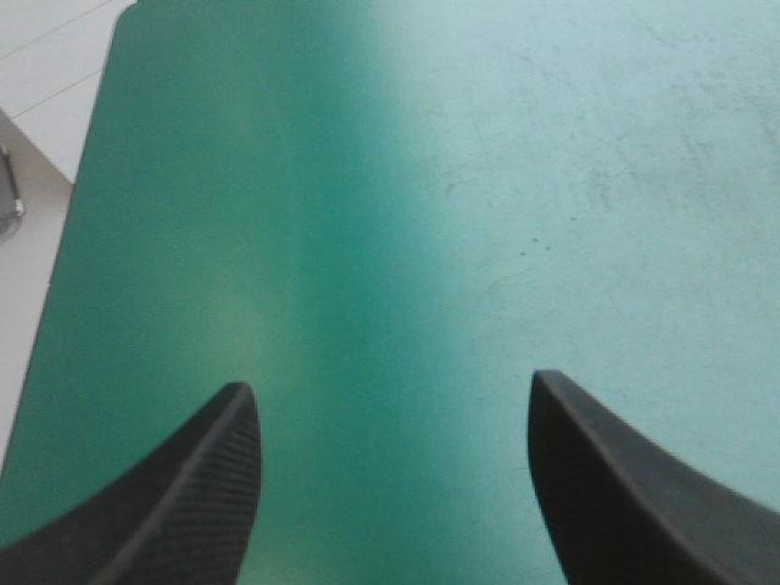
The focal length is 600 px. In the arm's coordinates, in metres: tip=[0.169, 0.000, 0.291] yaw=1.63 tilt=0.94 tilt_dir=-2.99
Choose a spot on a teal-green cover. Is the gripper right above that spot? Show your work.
Teal-green cover: pixel (366, 244)
Going straight down, the gripper lands at: (454, 563)
Error right in the image ≈ -0.046 m
Error up in the image ≈ 0.209 m
Image right, in the arm's axes = (cos(yaw), sin(yaw)) = (cos(1.63), sin(1.63)) = (-0.059, 0.998)
Image up, in the arm's axes = (-sin(yaw), cos(yaw)) = (-0.998, -0.059)
Move = error right × image right + error up × image up = -0.046 × (-0.059, 0.998) + 0.209 × (-0.998, -0.059) = (-0.206, -0.058) m
New position = tip + move = (0.169, 0.000) + (-0.206, -0.058) = (-0.037, -0.058) m
Length of the move = √((-0.206)² + (-0.058)²) = 0.214 m
Lined up (within 0.02 m)? 0.214 ≥ 0.02, so no
